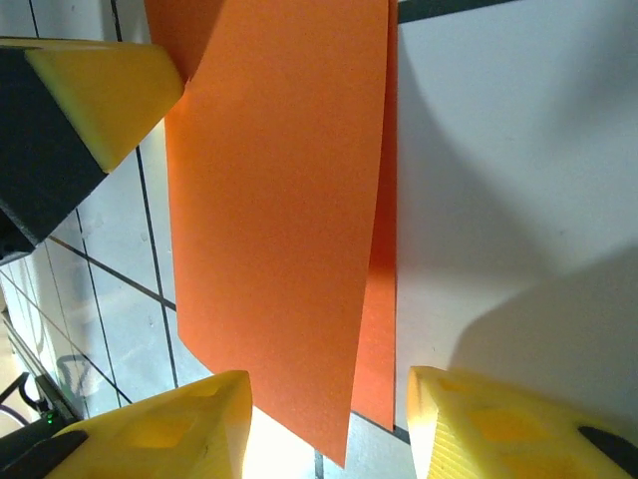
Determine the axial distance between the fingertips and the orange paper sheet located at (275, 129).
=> 4.3 centimetres
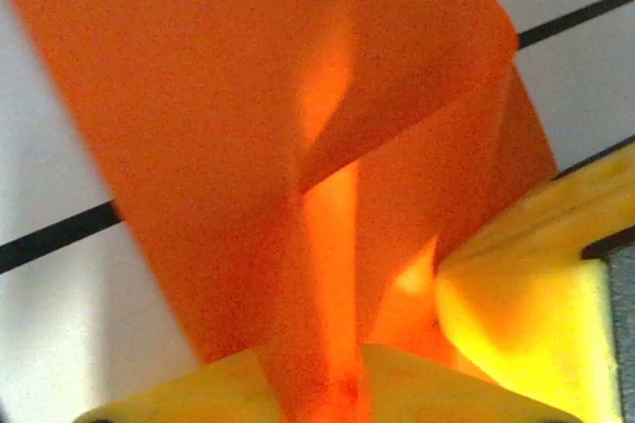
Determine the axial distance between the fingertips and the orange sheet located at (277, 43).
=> 3.3 centimetres
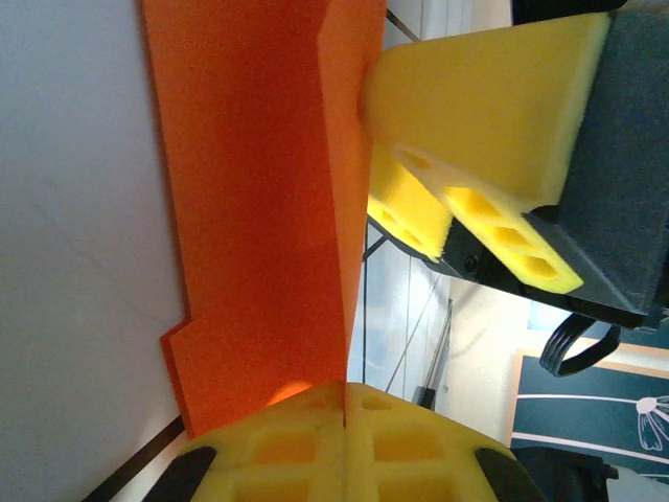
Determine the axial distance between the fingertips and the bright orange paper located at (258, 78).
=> 1.0 centimetres
